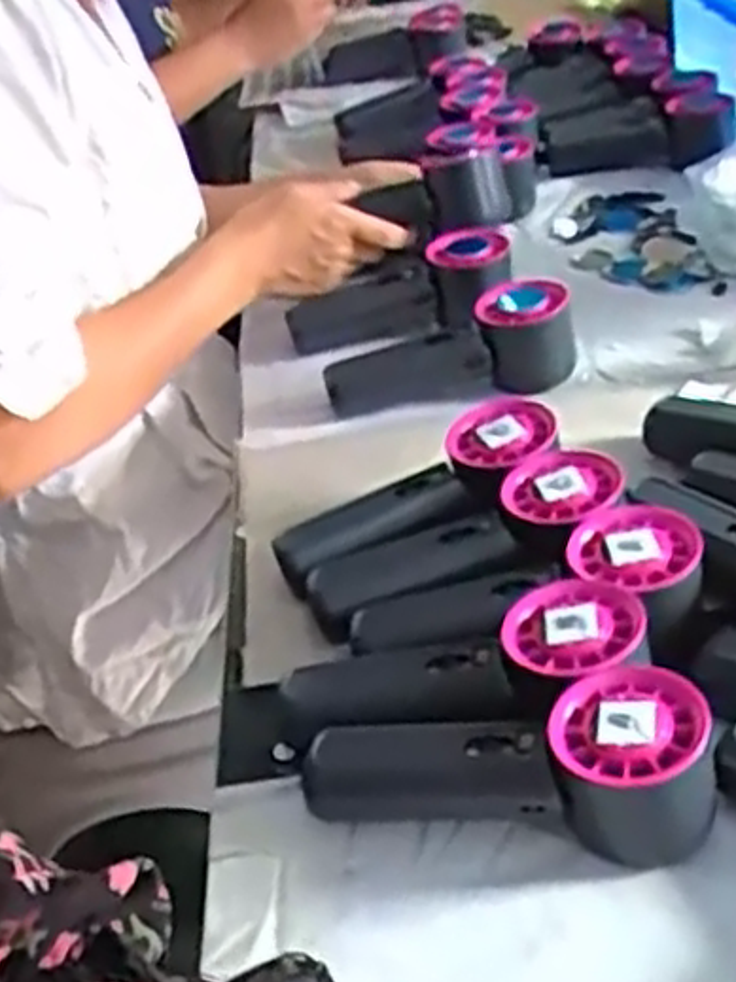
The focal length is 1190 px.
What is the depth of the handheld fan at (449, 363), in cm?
74.4
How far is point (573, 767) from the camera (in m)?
0.438
